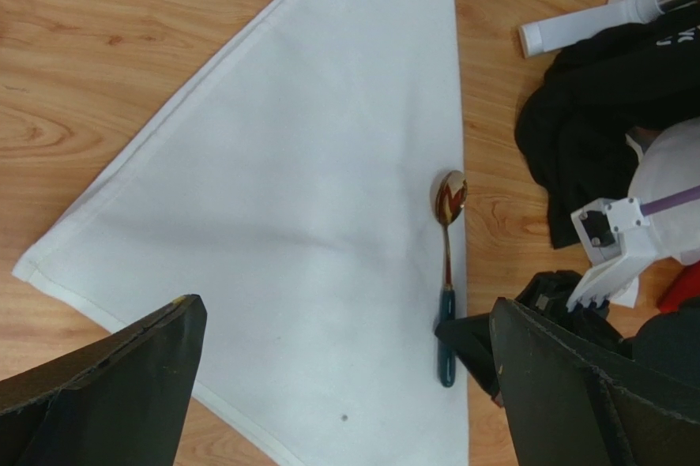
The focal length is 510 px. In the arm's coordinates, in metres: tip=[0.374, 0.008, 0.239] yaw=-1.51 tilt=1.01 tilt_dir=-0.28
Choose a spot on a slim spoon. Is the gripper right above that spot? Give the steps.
Slim spoon: at (446, 276)
Spot straight below the gripper: (194, 287)
Offset right in the picture ≈ 0.216 m
Offset up in the picture ≈ 0.008 m
Picture right, in the arm's axes = (cos(yaw), sin(yaw)) = (cos(-1.51), sin(-1.51)) = (0.061, -0.998)
Picture up, in the arm's axes = (-sin(yaw), cos(yaw)) = (0.998, 0.061)
Move = offset right · picture right + offset up · picture up = 0.216 · (0.061, -0.998) + 0.008 · (0.998, 0.061) = (0.021, -0.215) m
New position = tip + move = (0.374, 0.008) + (0.021, -0.215) = (0.395, -0.207) m
Distance to move = √(0.021² + (-0.215)²) = 0.216 m
Lined up (within 0.02 m)? 0.216 ≥ 0.02, so no
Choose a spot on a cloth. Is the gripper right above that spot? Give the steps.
Cloth: at (312, 193)
Spot straight below the gripper: (194, 287)
Offset right in the picture ≈ 0.085 m
Offset up in the picture ≈ 0.071 m
Picture right, in the arm's axes = (cos(yaw), sin(yaw)) = (cos(-1.51), sin(-1.51)) = (0.061, -0.998)
Picture up, in the arm's axes = (-sin(yaw), cos(yaw)) = (0.998, 0.061)
Move = offset right · picture right + offset up · picture up = 0.085 · (0.061, -0.998) + 0.071 · (0.998, 0.061) = (0.076, -0.080) m
New position = tip + move = (0.374, 0.008) + (0.076, -0.080) = (0.450, -0.072) m
Distance to move = √(0.076² + (-0.080)²) = 0.110 m
Lined up (within 0.02 m)? 0.110 ≥ 0.02, so no
